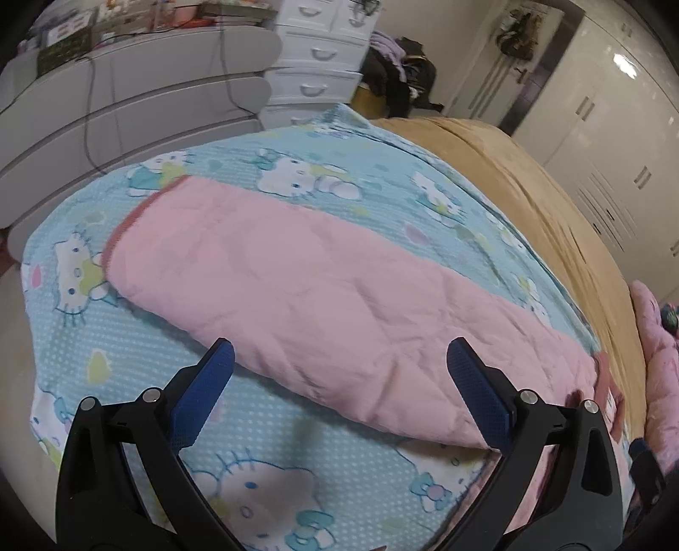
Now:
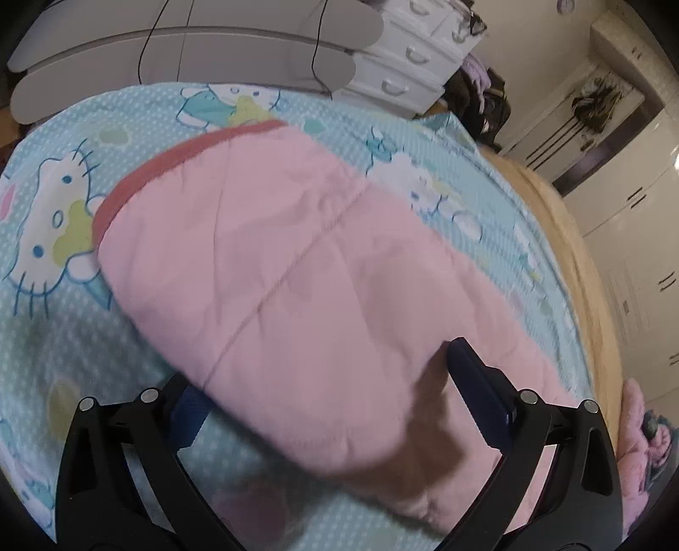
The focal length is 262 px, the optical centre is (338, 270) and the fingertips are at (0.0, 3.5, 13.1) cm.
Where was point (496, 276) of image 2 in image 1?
[380, 220]
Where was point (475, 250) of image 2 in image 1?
[353, 207]
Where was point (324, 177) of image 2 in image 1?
[210, 202]
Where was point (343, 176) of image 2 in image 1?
[222, 196]
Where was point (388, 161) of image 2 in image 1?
[273, 168]
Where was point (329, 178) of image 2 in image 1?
[214, 201]
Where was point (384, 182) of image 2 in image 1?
[270, 185]
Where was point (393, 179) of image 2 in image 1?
[277, 180]
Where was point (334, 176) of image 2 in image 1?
[217, 198]
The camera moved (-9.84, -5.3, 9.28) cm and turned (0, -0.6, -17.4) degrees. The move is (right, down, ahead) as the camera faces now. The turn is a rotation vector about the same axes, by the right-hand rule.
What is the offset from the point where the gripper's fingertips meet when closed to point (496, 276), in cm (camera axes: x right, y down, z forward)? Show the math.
Match in image 1: (380, 220)
Lens distortion: too large to triangulate
Estimated depth ≈ 26.5 cm
Right of the camera ≈ 18.4 cm
Down from the camera ≈ 0.7 cm
Offset = (right, down, depth) - fingertips = (18.4, 0.7, 26.5) - (0.0, 3.5, 13.1) = (18.4, -2.8, 13.4) cm
Between the fingers? no
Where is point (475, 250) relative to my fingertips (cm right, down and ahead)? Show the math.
Match in image 1: (353, 207)
Lens distortion: too large to triangulate
Estimated depth ≈ 26.1 cm
Right of the camera ≈ 15.1 cm
Down from the camera ≈ -2.2 cm
Offset = (right, down, depth) - fingertips = (15.1, -2.2, 26.1) - (0.0, 3.5, 13.1) = (15.1, -5.7, 13.0) cm
Between the fingers? no
